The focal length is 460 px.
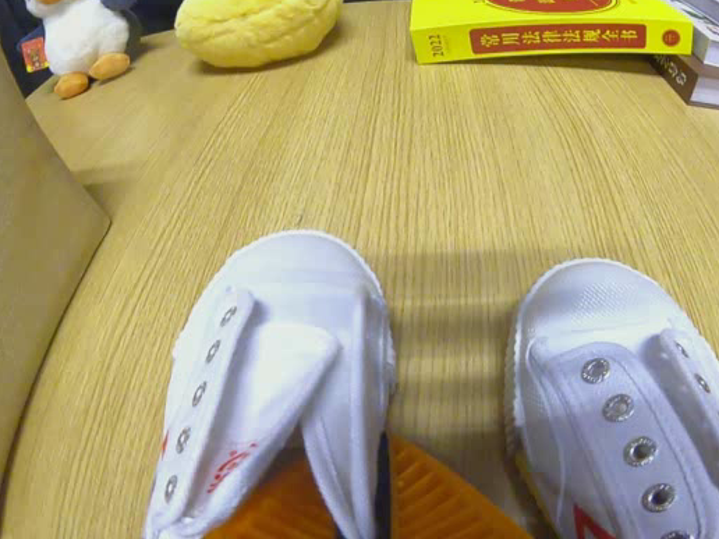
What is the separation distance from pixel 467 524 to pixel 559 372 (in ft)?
0.238

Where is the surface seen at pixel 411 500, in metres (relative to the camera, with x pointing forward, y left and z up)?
(0.104, -0.013, -0.069)

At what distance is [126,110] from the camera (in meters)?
0.399

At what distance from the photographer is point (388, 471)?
11.9 cm

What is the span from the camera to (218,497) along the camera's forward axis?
10.3 cm

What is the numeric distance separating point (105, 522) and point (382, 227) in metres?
0.229

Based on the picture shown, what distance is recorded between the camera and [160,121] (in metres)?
0.369

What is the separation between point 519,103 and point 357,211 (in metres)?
0.171

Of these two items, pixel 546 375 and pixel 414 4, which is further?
pixel 414 4

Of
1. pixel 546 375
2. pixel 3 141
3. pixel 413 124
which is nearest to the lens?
pixel 546 375

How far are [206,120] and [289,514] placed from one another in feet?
1.163

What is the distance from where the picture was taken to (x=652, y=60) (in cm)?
33.7

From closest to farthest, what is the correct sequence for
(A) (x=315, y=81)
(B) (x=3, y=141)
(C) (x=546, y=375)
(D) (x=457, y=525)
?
(D) (x=457, y=525) < (C) (x=546, y=375) < (B) (x=3, y=141) < (A) (x=315, y=81)

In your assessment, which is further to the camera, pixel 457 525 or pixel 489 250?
pixel 489 250

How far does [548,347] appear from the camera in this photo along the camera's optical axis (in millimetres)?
153

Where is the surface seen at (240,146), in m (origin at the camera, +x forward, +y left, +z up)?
(0.321, 0.089, 0.104)

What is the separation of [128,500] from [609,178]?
335 millimetres

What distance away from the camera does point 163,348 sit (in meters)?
0.217

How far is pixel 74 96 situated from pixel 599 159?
0.584 m

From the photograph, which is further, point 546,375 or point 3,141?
point 3,141

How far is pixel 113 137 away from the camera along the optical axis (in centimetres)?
36.9

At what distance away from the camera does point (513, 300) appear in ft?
0.688

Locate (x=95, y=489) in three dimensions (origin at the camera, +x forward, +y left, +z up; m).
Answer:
(0.167, 0.126, -0.122)
